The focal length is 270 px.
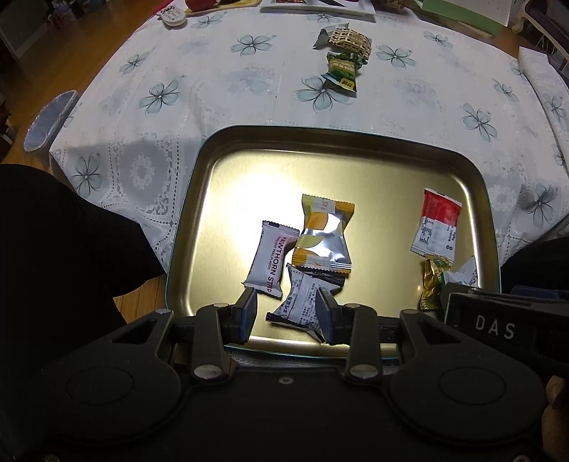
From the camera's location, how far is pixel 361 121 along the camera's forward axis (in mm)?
299

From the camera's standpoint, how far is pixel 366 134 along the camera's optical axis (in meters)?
0.246

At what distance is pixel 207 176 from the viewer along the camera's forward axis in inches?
10.45

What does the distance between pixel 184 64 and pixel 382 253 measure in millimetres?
421

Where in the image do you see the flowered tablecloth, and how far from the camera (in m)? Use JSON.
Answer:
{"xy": [199, 89], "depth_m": 0.330}

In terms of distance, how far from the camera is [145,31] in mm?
440

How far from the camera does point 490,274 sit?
0.671 ft

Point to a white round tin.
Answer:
[172, 15]

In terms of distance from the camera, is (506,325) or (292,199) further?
(292,199)

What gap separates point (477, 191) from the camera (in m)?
0.239

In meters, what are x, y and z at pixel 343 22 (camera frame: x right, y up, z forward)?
(0.111, 0.417, 0.397)

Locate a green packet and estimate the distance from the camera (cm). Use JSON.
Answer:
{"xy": [343, 69], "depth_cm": 30.3}

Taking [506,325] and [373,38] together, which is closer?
[506,325]

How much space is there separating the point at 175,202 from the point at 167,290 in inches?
5.56

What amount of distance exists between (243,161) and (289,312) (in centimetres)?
16.3

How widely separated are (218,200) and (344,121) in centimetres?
17.7

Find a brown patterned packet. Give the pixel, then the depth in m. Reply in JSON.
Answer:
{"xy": [350, 41], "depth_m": 0.334}

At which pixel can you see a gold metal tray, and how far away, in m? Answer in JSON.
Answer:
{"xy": [221, 177], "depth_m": 0.268}

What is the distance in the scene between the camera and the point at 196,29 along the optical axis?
410 mm

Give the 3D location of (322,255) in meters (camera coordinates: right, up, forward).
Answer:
(0.029, -0.020, 0.226)

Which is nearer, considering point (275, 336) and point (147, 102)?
point (275, 336)

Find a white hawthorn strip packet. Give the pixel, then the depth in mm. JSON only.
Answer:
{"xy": [270, 259], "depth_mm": 228}

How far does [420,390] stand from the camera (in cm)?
4.9
